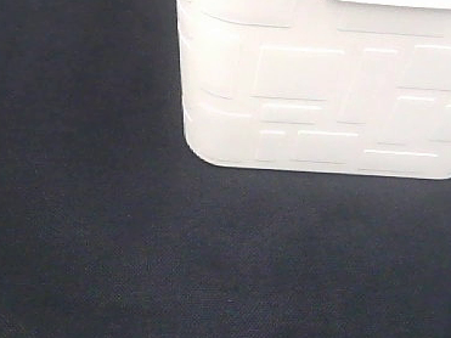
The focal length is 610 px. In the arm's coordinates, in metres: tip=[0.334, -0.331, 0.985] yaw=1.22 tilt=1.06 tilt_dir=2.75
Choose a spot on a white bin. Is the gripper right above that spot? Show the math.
White bin: pixel (378, 35)
Spot straight below the gripper: below the picture
Offset right in the picture ≈ 0.095 m
Offset up in the picture ≈ 0.198 m
Picture right, in the arm's axes = (cos(yaw), sin(yaw)) = (cos(1.22), sin(1.22)) = (0.344, 0.939)
Picture up, in the arm's axes = (-sin(yaw), cos(yaw)) = (-0.939, 0.344)
Move = offset right × picture right + offset up × picture up = 0.095 × (0.344, 0.939) + 0.198 × (-0.939, 0.344) = (-0.153, 0.157) m
Goal = tip + move = (0.334, -0.331) + (-0.153, 0.157) = (0.181, -0.174) m
Distance to move = √((-0.153)² + 0.157²) = 0.219 m
Lined up (within 0.02 m)? 0.219 ≥ 0.02, so no
